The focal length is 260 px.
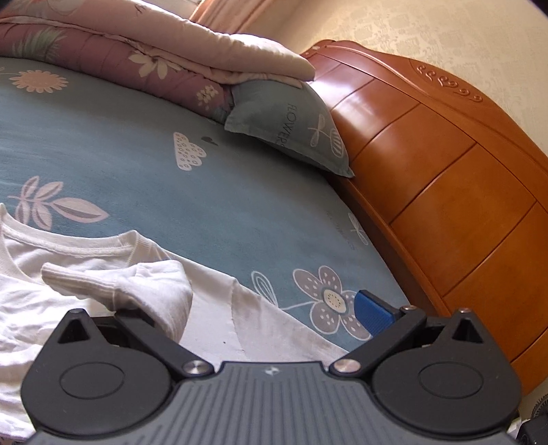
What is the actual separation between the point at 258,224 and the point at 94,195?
0.251 m

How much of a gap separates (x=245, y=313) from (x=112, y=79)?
0.628m

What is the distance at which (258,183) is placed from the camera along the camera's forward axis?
0.526m

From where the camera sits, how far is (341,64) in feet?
3.470

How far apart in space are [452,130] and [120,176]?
0.861m

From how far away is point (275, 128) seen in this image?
63.2cm

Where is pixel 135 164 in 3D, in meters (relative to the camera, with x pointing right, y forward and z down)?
(-0.200, 0.328, -0.085)

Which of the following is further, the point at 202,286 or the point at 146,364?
the point at 202,286

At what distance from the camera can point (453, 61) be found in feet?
2.374

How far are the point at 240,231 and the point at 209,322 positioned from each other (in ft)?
0.561

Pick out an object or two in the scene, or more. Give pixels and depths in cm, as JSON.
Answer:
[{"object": "cuff", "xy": [113, 285], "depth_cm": 8.5}, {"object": "wooden headboard", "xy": [446, 171], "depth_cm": 59.9}, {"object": "blue pillow", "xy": [292, 126], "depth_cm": 65.3}, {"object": "folded quilt", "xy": [154, 57], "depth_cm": 52.0}]

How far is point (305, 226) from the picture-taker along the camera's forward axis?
0.516 metres

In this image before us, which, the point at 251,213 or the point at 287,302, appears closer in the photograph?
the point at 287,302

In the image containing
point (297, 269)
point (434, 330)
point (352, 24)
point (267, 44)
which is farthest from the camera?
point (352, 24)

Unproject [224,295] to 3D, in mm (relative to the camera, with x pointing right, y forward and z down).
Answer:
(-51, 255, 75)

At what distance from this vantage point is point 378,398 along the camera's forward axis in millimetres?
47

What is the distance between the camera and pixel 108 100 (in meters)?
0.409

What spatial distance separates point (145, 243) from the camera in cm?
23.1
